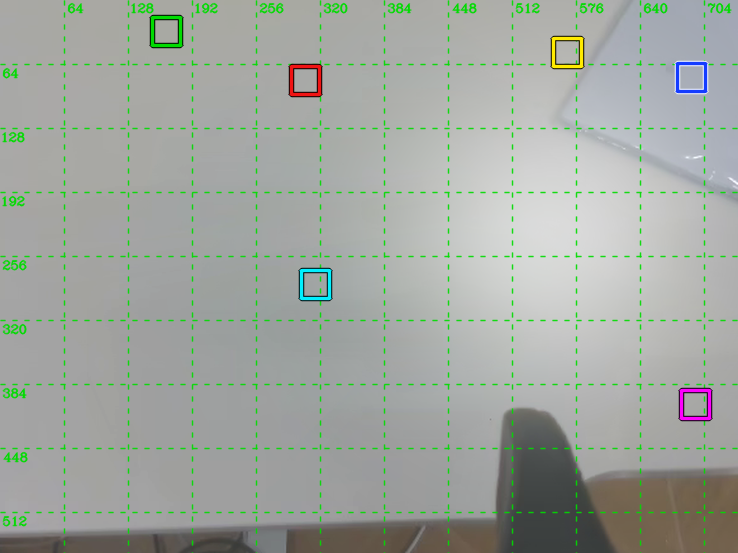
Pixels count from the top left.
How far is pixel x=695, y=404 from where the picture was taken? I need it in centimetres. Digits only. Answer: 45.7
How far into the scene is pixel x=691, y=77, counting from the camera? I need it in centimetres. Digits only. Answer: 56.7
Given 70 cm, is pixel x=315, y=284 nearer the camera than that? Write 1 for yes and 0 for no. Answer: 1
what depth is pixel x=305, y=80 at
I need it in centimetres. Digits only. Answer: 58.6
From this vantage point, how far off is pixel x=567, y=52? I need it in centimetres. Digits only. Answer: 59.0
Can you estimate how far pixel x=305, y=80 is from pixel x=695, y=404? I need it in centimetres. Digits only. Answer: 35.1
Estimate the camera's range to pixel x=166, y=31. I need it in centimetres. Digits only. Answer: 61.2
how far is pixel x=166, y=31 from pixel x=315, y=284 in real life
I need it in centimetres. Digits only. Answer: 25.6
